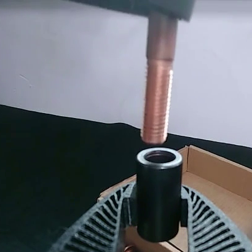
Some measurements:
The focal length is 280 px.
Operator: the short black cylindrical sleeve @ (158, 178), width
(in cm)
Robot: about 1.9 centimeters
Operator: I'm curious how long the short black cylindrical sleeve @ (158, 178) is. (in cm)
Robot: about 4.2 centimeters
